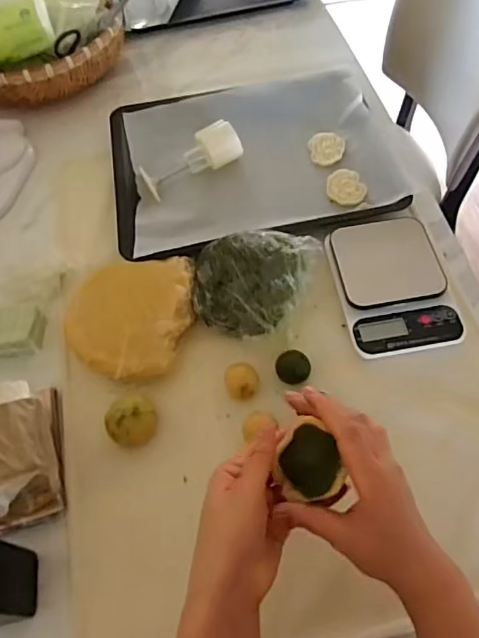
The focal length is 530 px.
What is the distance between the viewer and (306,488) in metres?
0.408

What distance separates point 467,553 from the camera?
512mm

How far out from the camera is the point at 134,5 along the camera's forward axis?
0.940m

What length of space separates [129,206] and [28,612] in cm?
46.6

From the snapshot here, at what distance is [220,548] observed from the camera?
0.374m

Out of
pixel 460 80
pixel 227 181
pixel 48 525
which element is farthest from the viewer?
pixel 460 80

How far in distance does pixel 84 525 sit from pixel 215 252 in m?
0.311

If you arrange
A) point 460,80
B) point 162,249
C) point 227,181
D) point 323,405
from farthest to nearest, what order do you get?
point 460,80 > point 227,181 > point 162,249 > point 323,405

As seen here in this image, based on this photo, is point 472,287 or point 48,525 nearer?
point 48,525

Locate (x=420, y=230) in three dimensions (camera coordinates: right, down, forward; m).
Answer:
(0.227, -0.111, 0.636)

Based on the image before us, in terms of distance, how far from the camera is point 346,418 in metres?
0.399

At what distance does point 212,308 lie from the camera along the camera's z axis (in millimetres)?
607

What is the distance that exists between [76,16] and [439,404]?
80.1 centimetres

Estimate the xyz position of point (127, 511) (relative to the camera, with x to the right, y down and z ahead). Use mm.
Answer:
(-110, 188, 554)

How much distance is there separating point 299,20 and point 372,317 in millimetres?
671

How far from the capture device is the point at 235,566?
1.216 feet

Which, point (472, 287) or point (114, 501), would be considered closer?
point (114, 501)

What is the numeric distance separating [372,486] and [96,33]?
0.786 metres

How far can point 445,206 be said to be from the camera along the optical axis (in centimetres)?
108.3

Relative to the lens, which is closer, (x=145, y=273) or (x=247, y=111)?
(x=145, y=273)

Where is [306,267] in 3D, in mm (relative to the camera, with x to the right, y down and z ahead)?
(79, -62, 609)

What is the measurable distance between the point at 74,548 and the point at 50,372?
0.619ft

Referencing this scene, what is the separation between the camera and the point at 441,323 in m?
0.589
